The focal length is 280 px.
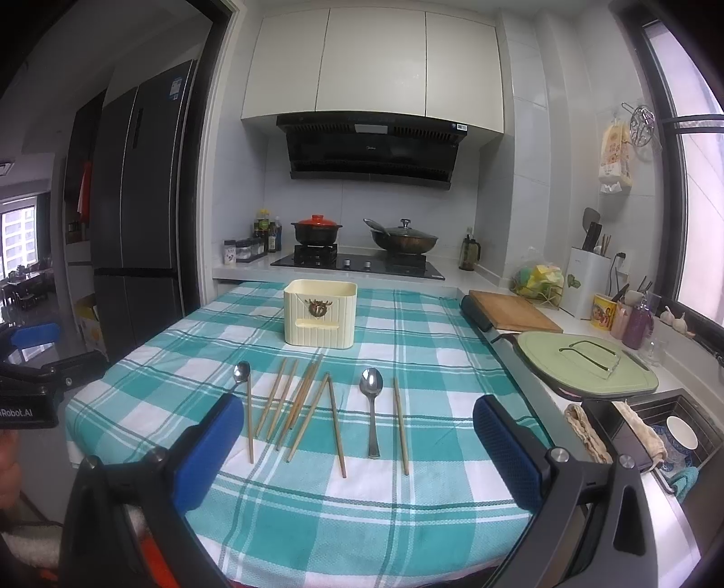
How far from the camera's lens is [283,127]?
1.073m

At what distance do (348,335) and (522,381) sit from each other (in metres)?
0.380

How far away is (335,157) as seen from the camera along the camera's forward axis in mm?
1262

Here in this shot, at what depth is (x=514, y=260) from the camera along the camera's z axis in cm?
102.6

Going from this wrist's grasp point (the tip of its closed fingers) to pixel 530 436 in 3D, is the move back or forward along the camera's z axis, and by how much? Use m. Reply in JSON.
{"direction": "back", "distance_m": 0.054}

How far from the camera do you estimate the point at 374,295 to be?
100.0 centimetres

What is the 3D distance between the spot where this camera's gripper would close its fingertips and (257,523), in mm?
231

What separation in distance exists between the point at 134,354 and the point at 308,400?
432 mm

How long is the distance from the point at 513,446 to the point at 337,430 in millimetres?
330

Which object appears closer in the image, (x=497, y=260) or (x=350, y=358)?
(x=350, y=358)

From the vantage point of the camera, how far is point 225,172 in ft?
3.390

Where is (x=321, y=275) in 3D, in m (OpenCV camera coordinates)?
(-0.133, -0.141, 1.045)

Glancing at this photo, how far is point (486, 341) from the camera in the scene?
2.312 ft

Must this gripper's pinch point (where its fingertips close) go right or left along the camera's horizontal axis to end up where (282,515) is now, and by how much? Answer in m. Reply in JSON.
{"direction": "left", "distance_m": 0.081}

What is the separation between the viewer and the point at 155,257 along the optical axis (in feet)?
3.343

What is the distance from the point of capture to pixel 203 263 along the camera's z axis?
101.0 centimetres

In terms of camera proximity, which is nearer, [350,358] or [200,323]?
[350,358]

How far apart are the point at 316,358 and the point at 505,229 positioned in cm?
96.9

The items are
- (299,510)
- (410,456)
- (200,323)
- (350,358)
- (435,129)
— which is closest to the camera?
(299,510)

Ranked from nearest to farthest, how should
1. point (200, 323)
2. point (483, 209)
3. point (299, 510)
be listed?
point (299, 510)
point (200, 323)
point (483, 209)

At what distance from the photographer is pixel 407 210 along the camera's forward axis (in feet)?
4.806

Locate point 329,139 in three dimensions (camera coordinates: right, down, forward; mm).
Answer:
(-138, -862, 1190)

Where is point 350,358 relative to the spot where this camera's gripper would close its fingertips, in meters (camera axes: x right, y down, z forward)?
(-0.016, 0.060, 0.449)

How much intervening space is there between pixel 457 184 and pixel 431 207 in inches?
8.42

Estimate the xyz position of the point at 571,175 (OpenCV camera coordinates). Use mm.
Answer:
(832, -535, 738)

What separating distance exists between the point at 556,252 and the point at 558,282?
178 mm

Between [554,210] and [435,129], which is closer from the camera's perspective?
[554,210]
